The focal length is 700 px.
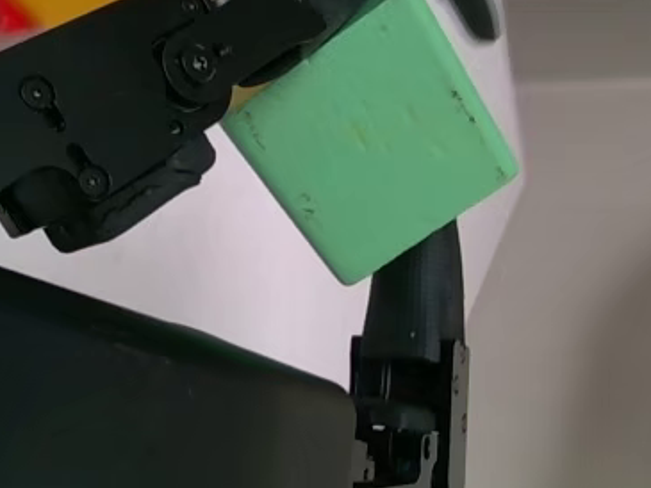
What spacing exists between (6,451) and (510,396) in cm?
106.7

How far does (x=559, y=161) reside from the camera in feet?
4.449

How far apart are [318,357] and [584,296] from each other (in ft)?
2.352

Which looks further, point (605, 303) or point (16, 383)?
point (605, 303)

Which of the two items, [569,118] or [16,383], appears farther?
[569,118]

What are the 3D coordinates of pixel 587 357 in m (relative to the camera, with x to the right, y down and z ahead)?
(0.391, 0.168, 1.070)

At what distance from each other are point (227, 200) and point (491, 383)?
757 millimetres

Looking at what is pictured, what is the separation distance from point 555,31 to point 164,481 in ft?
6.092

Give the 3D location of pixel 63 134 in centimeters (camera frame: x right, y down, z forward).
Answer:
(-3.0, -1.3, 7.8)

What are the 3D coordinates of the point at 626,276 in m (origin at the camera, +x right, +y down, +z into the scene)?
(0.482, 0.052, 1.145)

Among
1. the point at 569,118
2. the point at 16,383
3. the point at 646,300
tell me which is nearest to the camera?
the point at 16,383

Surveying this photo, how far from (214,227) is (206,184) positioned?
0.028 metres

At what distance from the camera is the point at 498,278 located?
1189mm

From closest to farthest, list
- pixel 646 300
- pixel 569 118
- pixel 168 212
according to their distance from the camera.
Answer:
pixel 168 212 → pixel 646 300 → pixel 569 118

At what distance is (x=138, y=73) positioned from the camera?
8.4 cm

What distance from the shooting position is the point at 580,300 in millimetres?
1136

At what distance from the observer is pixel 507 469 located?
3.236ft

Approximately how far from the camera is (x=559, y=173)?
1.332 metres

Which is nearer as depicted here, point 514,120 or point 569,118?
point 514,120

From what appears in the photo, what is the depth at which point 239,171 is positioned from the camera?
0.441 meters

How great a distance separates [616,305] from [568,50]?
2.575 feet

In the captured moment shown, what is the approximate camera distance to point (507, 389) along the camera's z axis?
3.514 ft

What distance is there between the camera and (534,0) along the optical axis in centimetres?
190.5
